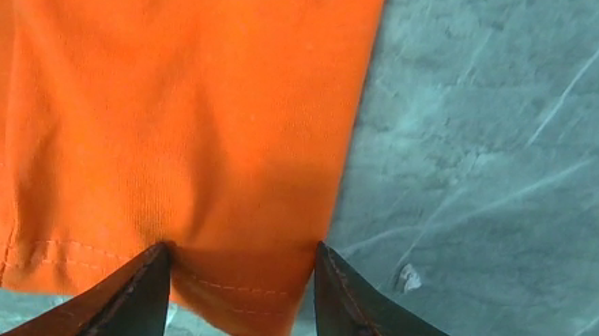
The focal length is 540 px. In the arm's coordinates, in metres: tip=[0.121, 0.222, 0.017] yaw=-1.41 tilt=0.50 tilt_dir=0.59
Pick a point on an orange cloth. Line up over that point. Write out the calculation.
Orange cloth: pixel (76, 68)
Spot straight below the gripper: (239, 260)
Error right in the image ≈ -0.041 m
Error up in the image ≈ 0.051 m
Image right, in the arm's axes = (cos(yaw), sin(yaw)) = (cos(-1.41), sin(-1.41)) = (0.160, -0.987)
Image up, in the arm's axes = (-sin(yaw), cos(yaw)) = (0.987, 0.160)
Move = error right * image right + error up * image up = -0.041 * (0.160, -0.987) + 0.051 * (0.987, 0.160) = (0.044, 0.049) m
Goal = tip + move = (0.121, 0.222) + (0.044, 0.049) = (0.165, 0.271) m
Length of the move = sqrt(0.044^2 + 0.049^2) = 0.066 m
Lined up before moving (within 0.02 m)? 0.066 >= 0.02, so no
